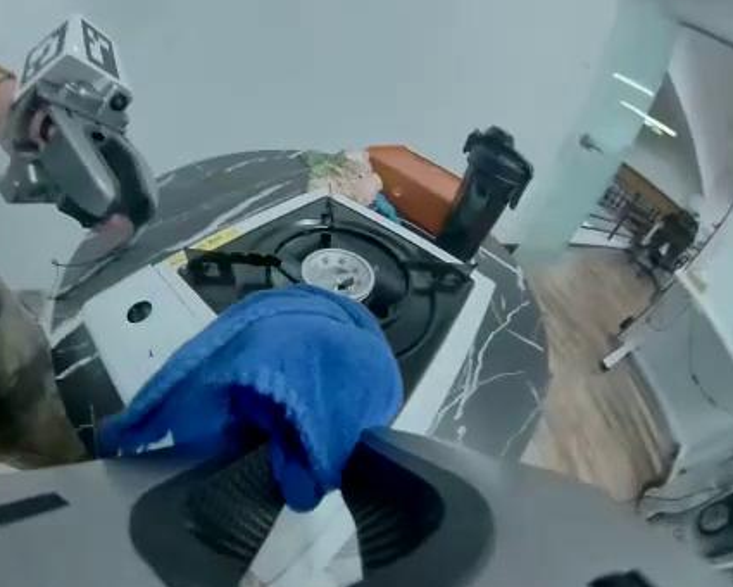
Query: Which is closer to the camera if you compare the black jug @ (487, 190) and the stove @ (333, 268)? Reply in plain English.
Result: Between the black jug @ (487, 190) and the stove @ (333, 268), the lens is nearest to the stove.
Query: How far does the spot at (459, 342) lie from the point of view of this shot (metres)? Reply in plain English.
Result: The depth of the spot at (459, 342) is 0.221 metres.
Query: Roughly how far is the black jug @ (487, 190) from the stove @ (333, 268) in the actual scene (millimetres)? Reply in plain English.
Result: The stove @ (333, 268) lies at a distance from the black jug @ (487, 190) of about 256 millimetres.
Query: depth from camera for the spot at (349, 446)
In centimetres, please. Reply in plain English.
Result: In this image, the depth of the spot at (349, 446) is roughly 8.7 centimetres.
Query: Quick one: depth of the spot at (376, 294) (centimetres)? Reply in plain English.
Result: Along the camera's viewing axis, the spot at (376, 294) is 23.6 centimetres out.
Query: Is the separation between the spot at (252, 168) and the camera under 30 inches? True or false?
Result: True.
